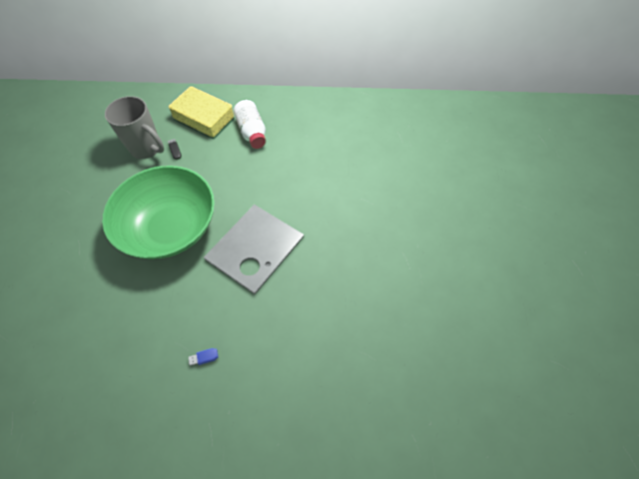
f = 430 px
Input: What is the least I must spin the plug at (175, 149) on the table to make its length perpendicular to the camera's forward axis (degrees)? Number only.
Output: 66
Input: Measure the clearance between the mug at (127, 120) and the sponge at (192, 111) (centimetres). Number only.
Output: 5.2
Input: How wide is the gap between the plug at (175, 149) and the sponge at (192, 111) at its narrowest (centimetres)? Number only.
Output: 4.1
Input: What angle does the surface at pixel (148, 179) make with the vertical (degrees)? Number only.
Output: 24
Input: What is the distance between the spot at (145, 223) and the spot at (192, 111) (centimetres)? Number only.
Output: 24.5
